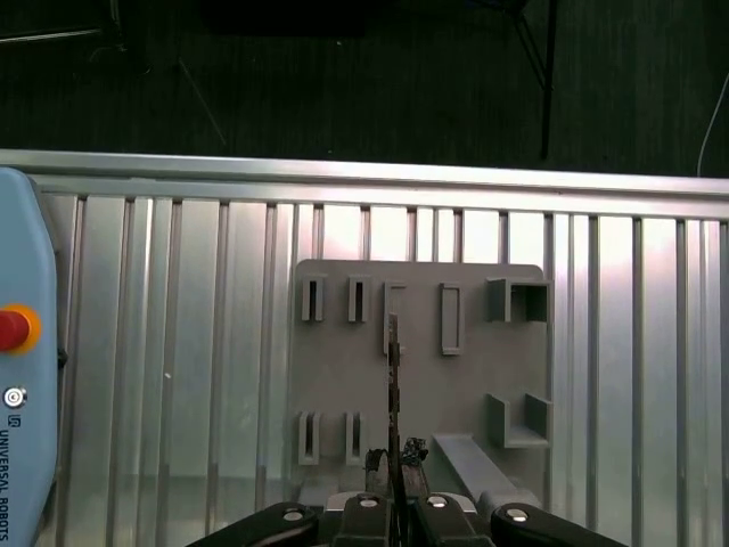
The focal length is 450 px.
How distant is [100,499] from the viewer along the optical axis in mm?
362

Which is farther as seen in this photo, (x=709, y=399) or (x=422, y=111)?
(x=422, y=111)

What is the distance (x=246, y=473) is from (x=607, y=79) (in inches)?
52.65

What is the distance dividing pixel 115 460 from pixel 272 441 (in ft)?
0.421

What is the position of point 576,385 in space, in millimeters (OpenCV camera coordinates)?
(181, 90, 379)

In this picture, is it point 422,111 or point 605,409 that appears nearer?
point 605,409

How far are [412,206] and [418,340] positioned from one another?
0.112 m

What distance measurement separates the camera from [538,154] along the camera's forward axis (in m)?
1.183

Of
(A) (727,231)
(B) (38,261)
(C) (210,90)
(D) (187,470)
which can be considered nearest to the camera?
(B) (38,261)

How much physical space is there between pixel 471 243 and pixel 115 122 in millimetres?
1119

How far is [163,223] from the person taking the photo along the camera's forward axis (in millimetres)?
373

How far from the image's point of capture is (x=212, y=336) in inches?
14.56

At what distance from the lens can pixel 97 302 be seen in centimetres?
36.7

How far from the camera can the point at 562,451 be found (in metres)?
0.376

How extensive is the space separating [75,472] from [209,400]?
0.122m

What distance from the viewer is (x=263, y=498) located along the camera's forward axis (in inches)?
14.40

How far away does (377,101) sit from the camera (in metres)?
1.171

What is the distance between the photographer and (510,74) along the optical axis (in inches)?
46.92

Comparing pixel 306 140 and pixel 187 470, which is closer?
pixel 187 470

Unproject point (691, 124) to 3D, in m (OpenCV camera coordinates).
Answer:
(0.898, -0.422, 1.219)

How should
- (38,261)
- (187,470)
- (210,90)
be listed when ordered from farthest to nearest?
1. (210,90)
2. (187,470)
3. (38,261)

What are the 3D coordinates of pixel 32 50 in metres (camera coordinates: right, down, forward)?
(-0.844, -0.585, 1.142)

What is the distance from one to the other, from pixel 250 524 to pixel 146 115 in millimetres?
1271
